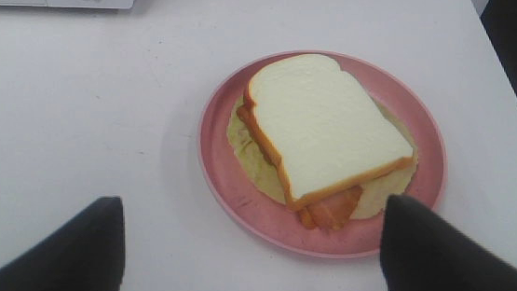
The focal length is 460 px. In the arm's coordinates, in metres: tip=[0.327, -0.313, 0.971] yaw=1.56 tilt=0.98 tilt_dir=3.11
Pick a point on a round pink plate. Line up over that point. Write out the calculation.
Round pink plate: pixel (236, 187)
Going straight down, the gripper lands: below the image
Gap right in the image ≈ -0.002 m
Gap up in the image ≈ 0.127 m
Image right, in the arm's axes = (cos(yaw), sin(yaw)) = (cos(1.56), sin(1.56)) = (0.011, 1.000)
Image up, in the arm's axes = (-sin(yaw), cos(yaw)) = (-1.000, 0.011)
Move = gap right × image right + gap up × image up = -0.002 × (0.011, 1.000) + 0.127 × (-1.000, 0.011) = (-0.127, -0.001) m
New position = tip + move = (0.327, -0.313) + (-0.127, -0.001) = (0.200, -0.314) m
Distance to move = √((-0.127)² + (-0.001)²) = 0.127 m
Lined up to begin with (within 0.02 m)? 0.127 ≥ 0.02, so no
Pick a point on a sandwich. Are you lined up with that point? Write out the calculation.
Sandwich: pixel (320, 126)
Going straight down, the gripper lands: below the image
Gap right in the image ≈ 0.065 m
Gap up in the image ≈ 0.160 m
Image right, in the arm's axes = (cos(yaw), sin(yaw)) = (cos(1.56), sin(1.56)) = (0.011, 1.000)
Image up, in the arm's axes = (-sin(yaw), cos(yaw)) = (-1.000, 0.011)
Move = gap right × image right + gap up × image up = 0.065 × (0.011, 1.000) + 0.160 × (-1.000, 0.011) = (-0.159, 0.067) m
New position = tip + move = (0.327, -0.313) + (-0.159, 0.067) = (0.168, -0.246) m
Distance to move = √((-0.159)² + 0.067²) = 0.173 m
Lined up (within 0.02 m)? 0.173 ≥ 0.02, so no
